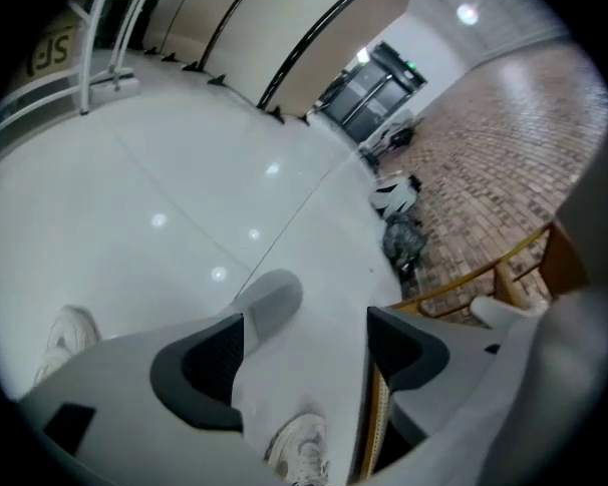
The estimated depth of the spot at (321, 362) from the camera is thirty-three centimetres.
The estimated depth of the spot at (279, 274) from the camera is thirty-nine centimetres.
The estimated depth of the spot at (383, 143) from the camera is two hundred forty-four centimetres.
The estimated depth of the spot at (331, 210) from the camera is seventy-three centimetres.
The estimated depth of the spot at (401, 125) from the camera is two hundred eighteen centimetres.
